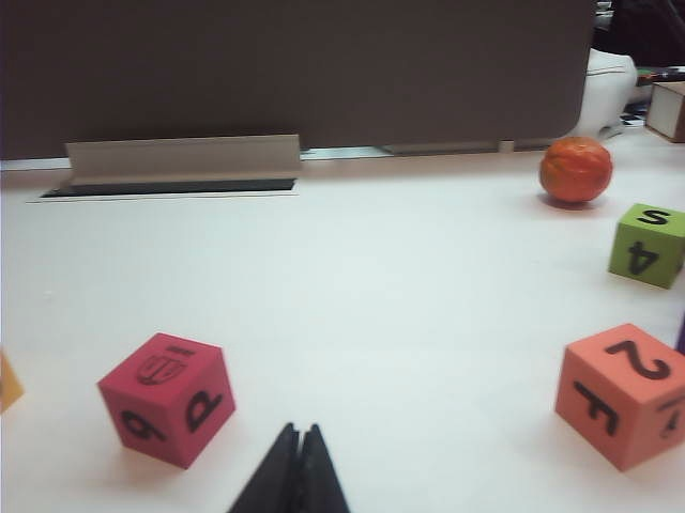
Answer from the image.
Could you estimate how far the whole orange ball at (576,171) is from the camera?
53.6 cm.
depth from camera for the orange block at (625,395)
24.7 cm.
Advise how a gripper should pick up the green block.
Grip it by two opposite sides.
what's the gap in depth from the red block at (169,398) to the green block at (649,244)
14.3 cm.
The point at (12,88) closer than the point at (565,455)? True or false?
False.
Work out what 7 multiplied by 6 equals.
7 multiplied by 6 equals 42.
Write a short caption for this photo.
Colourful blocks on a white table
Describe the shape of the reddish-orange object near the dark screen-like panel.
It is round, like a ball or a piece of fruit.
